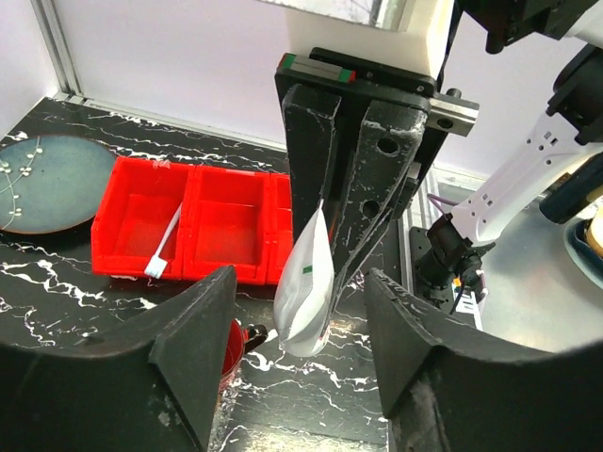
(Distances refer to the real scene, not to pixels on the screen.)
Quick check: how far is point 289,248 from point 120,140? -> 39.0 cm
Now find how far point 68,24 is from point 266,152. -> 43.7 cm
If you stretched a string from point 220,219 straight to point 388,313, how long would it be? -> 55.5 cm
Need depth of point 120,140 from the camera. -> 69.7 cm
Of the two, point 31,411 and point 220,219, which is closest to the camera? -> point 31,411
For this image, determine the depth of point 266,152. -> 76.3 cm
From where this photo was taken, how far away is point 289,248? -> 62.8 cm
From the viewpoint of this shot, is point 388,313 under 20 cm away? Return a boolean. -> true
